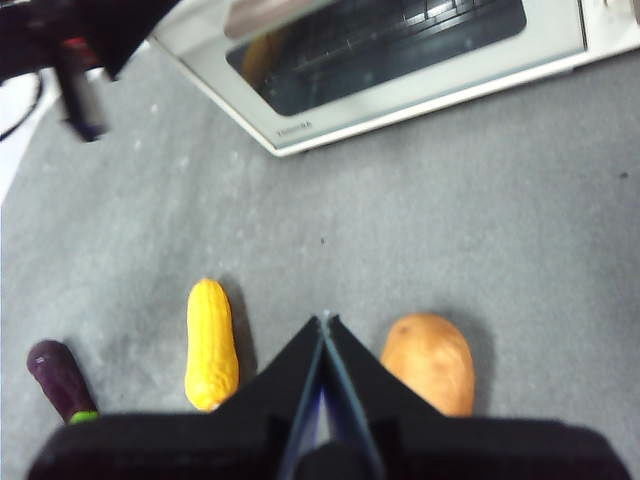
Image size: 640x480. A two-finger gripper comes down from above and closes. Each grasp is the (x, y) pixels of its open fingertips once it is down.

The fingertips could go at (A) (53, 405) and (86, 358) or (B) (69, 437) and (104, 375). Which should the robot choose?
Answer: A

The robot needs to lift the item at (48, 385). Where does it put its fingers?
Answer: [[52, 410], [87, 352]]

